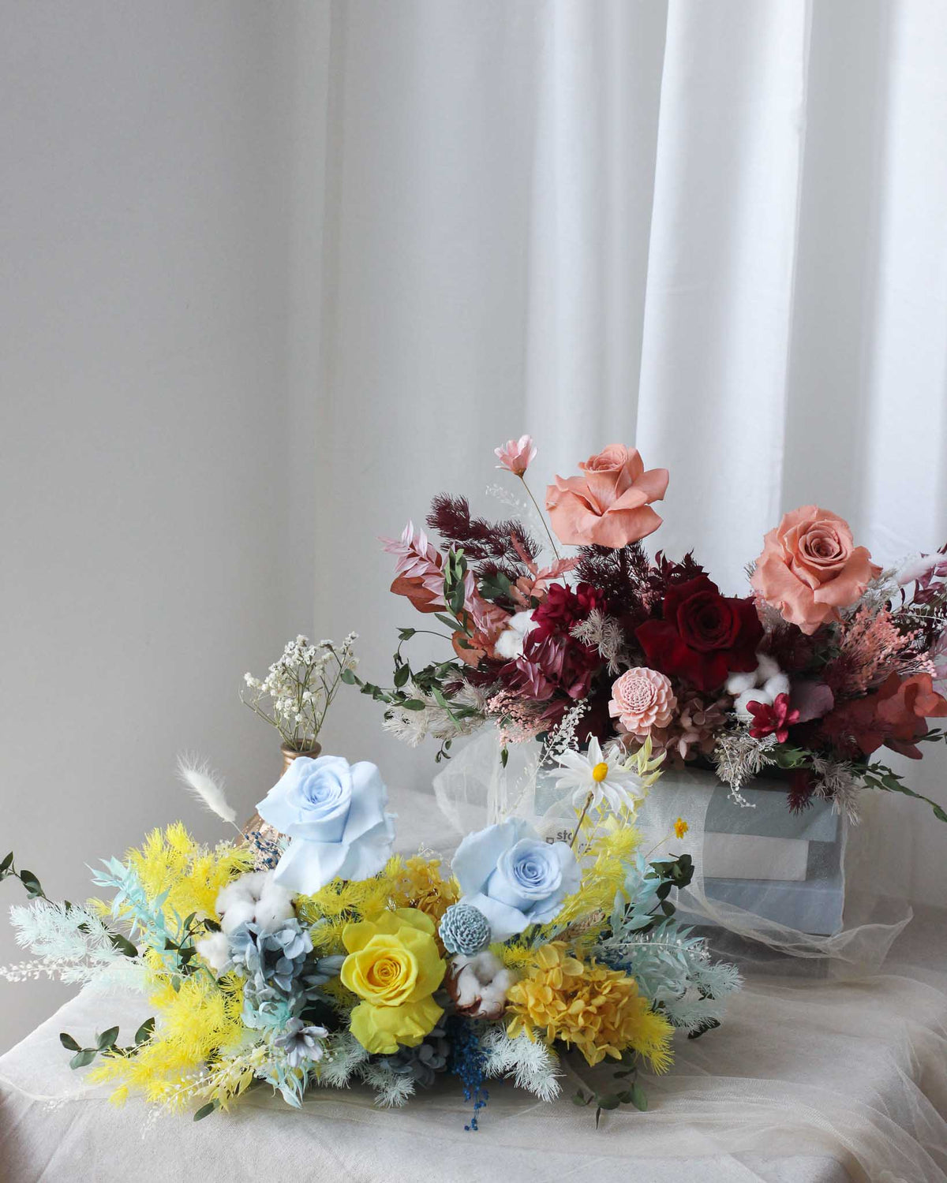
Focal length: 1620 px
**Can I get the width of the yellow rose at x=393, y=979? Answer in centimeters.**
5.4 cm

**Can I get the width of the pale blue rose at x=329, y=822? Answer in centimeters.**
7.4 cm

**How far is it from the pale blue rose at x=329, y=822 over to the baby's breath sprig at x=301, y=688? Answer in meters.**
0.404 m

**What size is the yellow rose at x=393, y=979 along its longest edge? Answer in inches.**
3.0 in

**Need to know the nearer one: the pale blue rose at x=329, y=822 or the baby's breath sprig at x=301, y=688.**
the pale blue rose

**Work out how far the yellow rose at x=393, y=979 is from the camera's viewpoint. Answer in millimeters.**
867 mm

